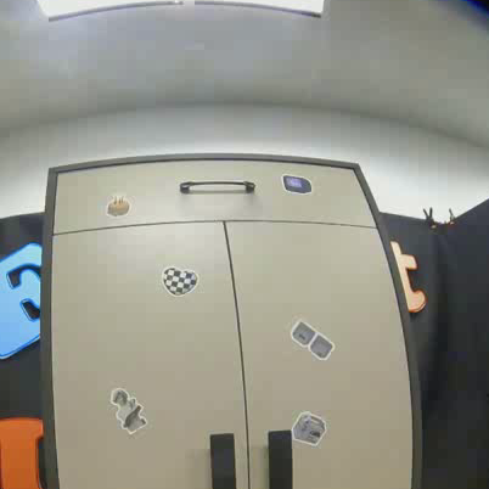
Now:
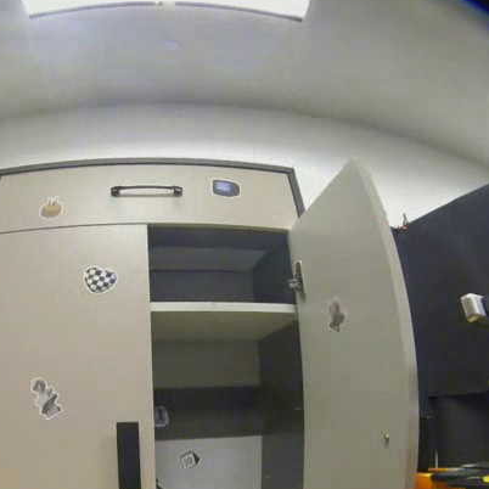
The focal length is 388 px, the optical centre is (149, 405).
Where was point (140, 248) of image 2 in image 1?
[219, 247]
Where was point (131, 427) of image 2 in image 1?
[226, 440]
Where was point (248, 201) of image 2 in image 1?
[321, 197]
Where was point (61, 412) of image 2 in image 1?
[145, 425]
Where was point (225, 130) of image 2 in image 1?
[265, 130]
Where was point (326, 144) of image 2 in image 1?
[366, 140]
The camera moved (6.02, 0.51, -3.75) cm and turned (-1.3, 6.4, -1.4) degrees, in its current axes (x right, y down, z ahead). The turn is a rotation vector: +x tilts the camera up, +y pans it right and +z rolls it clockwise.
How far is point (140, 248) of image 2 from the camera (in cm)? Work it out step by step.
In image 1: (219, 247)
Lens distortion: too large to triangulate
Estimated depth ≈ 53.2 cm
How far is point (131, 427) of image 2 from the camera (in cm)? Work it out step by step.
In image 1: (226, 440)
Lens distortion: too large to triangulate
Estimated depth ≈ 50.8 cm
